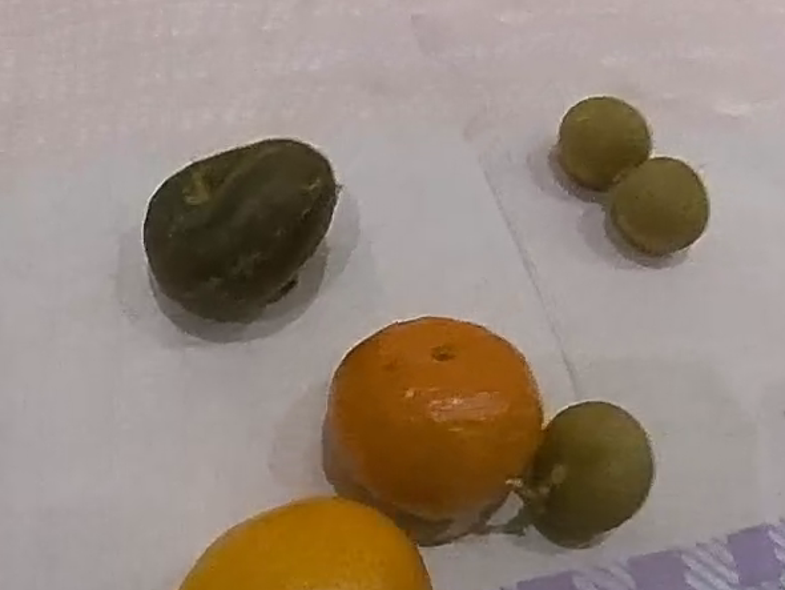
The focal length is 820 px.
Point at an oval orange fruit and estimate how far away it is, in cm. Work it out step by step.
Location: (435, 409)
Edges: (331, 382), (535, 451)
Apparent span = sqrt((535 - 331)**2 + (451 - 382)**2) = 215 px
True span ~ 3.9 cm
Depth = focal length * true span / apparent span = 820 * 3.9 / 215 = 14.9 cm
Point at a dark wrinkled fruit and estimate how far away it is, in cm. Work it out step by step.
Location: (236, 223)
Edges: (177, 304), (293, 140)
Apparent span = sqrt((293 - 177)**2 + (304 - 140)**2) = 201 px
True span ~ 4.1 cm
Depth = focal length * true span / apparent span = 820 * 4.1 / 201 = 16.7 cm
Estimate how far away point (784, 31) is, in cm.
24.4
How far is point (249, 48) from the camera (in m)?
0.217
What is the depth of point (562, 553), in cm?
15.7
